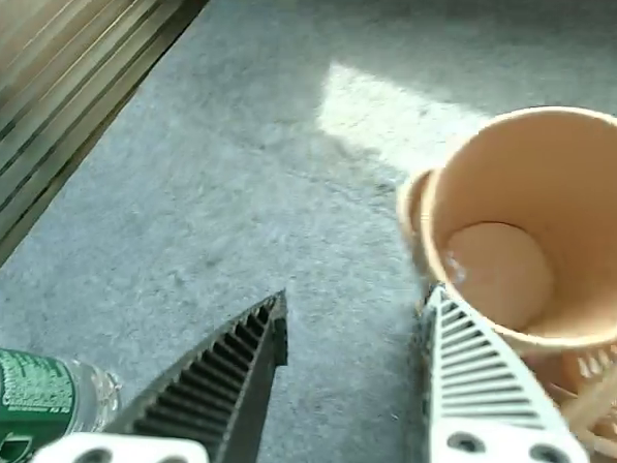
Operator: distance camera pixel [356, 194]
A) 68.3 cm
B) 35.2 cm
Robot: B) 35.2 cm
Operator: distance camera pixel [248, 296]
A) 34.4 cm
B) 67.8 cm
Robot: A) 34.4 cm
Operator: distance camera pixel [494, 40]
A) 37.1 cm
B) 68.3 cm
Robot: A) 37.1 cm
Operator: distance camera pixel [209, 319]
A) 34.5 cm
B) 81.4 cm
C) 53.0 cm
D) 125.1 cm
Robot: A) 34.5 cm
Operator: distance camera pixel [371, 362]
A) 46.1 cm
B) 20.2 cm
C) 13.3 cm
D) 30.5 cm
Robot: D) 30.5 cm
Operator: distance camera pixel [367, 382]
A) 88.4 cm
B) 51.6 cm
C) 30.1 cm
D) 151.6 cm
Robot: C) 30.1 cm
